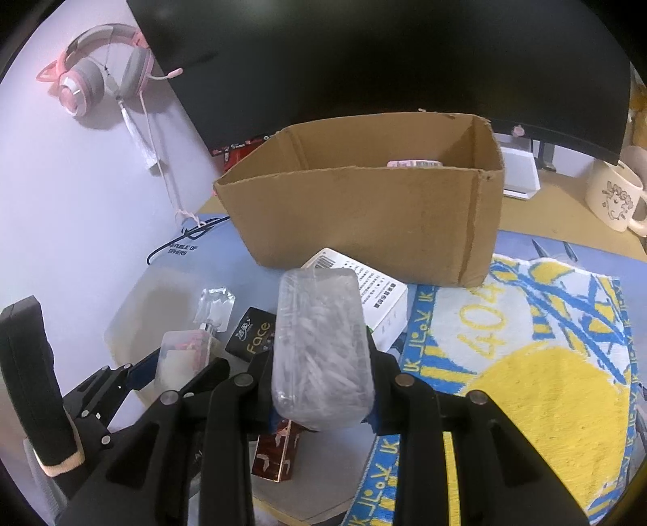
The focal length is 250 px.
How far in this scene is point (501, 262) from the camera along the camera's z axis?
0.623ft

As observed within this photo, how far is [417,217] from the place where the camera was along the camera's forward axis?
142mm

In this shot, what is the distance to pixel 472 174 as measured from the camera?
0.11 meters

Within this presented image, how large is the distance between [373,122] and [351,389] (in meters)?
0.26

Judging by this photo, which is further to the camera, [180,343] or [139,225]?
[139,225]

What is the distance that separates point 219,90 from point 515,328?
1.391 ft

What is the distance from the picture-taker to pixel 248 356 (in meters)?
0.18

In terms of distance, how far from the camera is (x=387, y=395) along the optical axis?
7.5 centimetres

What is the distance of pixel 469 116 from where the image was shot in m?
0.19

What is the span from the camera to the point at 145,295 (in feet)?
1.02

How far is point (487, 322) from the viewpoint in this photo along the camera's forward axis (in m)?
0.16

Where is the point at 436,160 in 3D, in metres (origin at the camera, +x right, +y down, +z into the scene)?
(0.130, -0.125, 0.245)

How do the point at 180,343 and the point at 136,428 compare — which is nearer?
the point at 136,428

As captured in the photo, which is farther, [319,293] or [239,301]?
[239,301]

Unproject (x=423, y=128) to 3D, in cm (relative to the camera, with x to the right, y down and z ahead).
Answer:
(10.9, -15.2, 22.2)

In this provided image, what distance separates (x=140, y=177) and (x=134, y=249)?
0.14 m

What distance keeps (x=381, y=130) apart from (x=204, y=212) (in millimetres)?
349

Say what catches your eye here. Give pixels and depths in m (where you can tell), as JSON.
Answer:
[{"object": "open cardboard box", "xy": [364, 219], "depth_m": 0.159}, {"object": "cream mug", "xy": [614, 198]}, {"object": "dark monitor", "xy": [404, 60]}, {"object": "brown patterned box", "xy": [277, 453], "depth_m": 0.125}]
